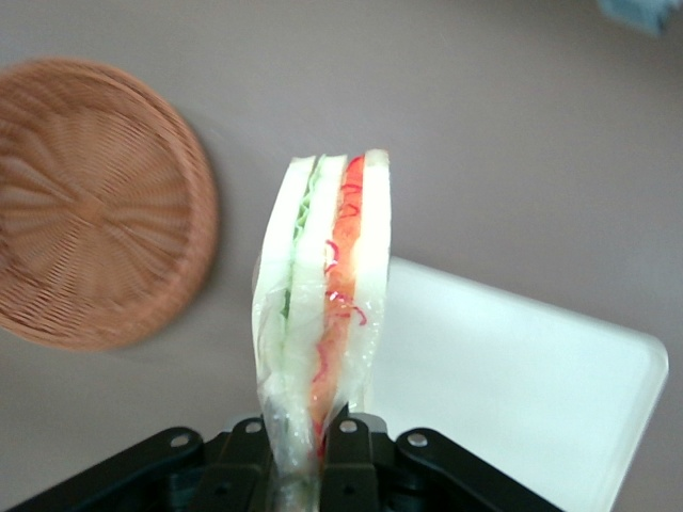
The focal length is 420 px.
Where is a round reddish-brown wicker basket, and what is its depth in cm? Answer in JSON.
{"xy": [110, 219], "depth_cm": 45.8}
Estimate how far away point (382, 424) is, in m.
0.13
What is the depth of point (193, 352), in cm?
48.9
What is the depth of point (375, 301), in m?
0.14
